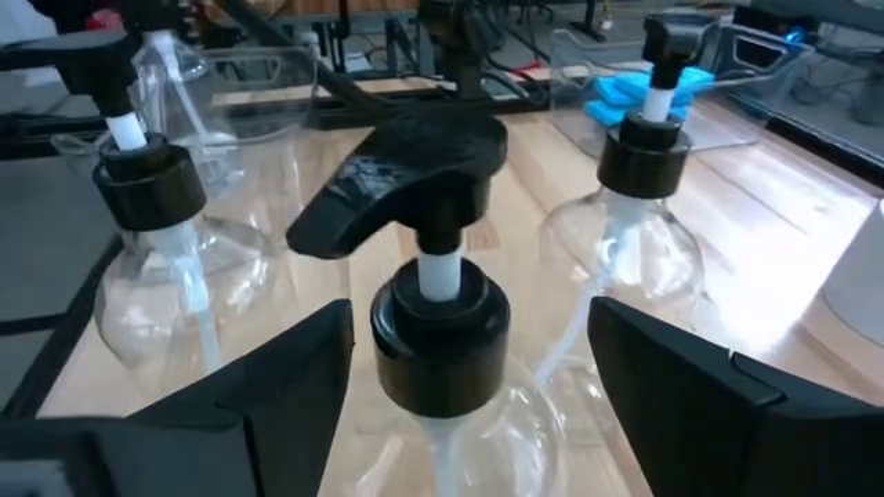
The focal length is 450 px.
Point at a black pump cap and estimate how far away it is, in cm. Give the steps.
Pixel: (145, 178)
Edge pixels: (135, 151), (164, 227)
Apparent span = sqrt((164 - 135)**2 + (227 - 151)**2) = 81 px
True span ~ 2.6 cm
Distance = focal length * true span / apparent span = 450 * 2.6 / 81 = 14.4 cm
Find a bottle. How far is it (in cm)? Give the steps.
Pixel: (618, 249)
Edge pixels: (545, 219), (693, 236)
Apparent span = sqrt((693 - 545)**2 + (236 - 219)**2) = 149 px
True span ~ 6.1 cm
Distance = focal length * true span / apparent span = 450 * 6.1 / 149 = 18.4 cm
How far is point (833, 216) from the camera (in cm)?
40.9
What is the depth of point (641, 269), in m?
0.175
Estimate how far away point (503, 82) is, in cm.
60.5
